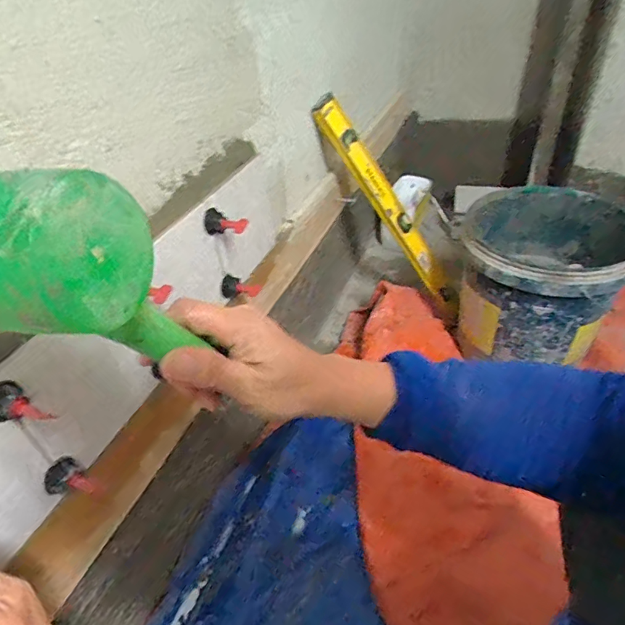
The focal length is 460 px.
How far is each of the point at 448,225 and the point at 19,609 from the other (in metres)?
1.345

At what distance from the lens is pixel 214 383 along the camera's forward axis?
0.285 metres

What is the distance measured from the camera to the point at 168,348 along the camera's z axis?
265mm

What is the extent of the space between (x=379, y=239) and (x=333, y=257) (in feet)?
1.117

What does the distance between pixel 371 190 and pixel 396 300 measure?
268 millimetres

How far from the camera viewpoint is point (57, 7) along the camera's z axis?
0.349 metres

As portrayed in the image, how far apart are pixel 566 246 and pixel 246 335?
3.078 feet

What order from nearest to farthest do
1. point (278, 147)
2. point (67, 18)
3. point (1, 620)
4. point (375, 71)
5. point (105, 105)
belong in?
point (1, 620), point (67, 18), point (105, 105), point (278, 147), point (375, 71)

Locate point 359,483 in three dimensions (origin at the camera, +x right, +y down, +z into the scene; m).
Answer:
(0.081, 0.299, 0.802)

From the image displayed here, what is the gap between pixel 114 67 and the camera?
409mm

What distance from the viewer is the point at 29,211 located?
0.142 meters

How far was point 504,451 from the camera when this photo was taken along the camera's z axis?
373 mm

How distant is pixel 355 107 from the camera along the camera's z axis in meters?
1.317

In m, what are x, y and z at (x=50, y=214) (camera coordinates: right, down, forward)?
(-0.084, -0.031, 0.147)

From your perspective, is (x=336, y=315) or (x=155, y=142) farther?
(x=336, y=315)

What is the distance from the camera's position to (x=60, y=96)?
1.208 ft

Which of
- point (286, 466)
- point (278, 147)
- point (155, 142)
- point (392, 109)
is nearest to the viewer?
point (155, 142)

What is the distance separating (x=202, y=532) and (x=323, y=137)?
72.6 centimetres

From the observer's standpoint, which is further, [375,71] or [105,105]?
[375,71]

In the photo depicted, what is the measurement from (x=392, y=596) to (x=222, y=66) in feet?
2.489

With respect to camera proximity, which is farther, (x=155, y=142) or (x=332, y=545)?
(x=332, y=545)

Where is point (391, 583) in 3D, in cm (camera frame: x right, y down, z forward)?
(11.8, 40.5, 68.6)

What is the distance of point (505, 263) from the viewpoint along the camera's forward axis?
0.797 metres
